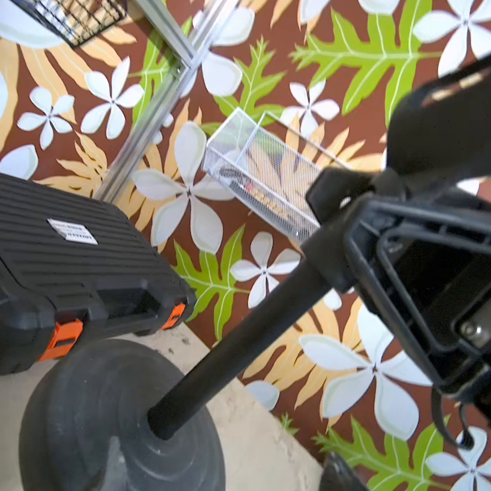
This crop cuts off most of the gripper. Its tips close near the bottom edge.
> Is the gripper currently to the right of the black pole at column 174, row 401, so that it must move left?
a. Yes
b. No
a
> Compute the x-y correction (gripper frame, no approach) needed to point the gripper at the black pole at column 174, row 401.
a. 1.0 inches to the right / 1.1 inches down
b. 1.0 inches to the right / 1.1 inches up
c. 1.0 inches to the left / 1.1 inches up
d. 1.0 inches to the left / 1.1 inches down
d
